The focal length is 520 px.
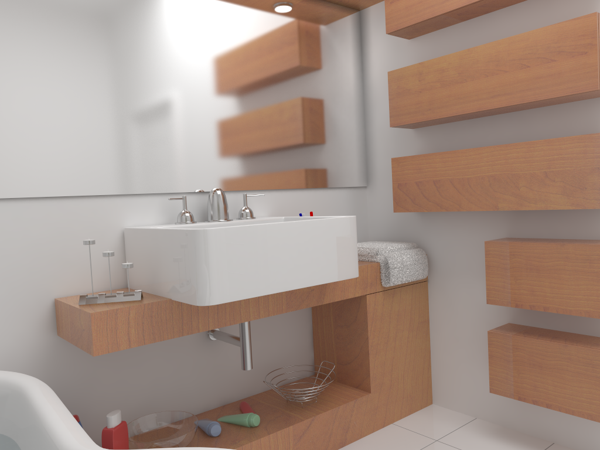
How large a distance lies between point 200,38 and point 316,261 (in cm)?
102

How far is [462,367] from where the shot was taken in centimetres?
231

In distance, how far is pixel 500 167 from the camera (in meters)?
1.93

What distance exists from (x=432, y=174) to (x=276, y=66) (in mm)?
823

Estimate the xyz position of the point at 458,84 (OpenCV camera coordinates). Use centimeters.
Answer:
(62, -55, 204)

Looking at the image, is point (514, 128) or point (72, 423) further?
point (514, 128)

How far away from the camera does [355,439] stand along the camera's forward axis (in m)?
2.11

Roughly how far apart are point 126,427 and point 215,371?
528 millimetres

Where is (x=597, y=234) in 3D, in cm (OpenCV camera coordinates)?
(106, 3, 184)

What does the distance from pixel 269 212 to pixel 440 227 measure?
2.53 ft

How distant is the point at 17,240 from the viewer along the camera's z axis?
1639 mm

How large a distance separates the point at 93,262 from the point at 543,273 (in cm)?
157

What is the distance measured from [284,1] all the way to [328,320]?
1438mm

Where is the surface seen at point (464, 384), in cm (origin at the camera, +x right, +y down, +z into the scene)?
(73, 71, 230)

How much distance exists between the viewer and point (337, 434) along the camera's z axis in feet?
6.71

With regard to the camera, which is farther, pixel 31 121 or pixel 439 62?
pixel 439 62

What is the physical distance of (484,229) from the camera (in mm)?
2177

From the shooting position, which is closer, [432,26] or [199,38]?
[199,38]

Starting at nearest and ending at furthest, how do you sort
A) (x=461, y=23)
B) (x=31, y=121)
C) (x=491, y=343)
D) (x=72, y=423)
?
(x=72, y=423), (x=31, y=121), (x=491, y=343), (x=461, y=23)

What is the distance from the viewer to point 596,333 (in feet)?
6.13

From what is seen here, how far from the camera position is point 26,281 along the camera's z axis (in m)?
1.66

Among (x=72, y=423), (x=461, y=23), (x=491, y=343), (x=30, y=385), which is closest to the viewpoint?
(x=72, y=423)

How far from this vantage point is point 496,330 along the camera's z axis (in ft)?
6.62
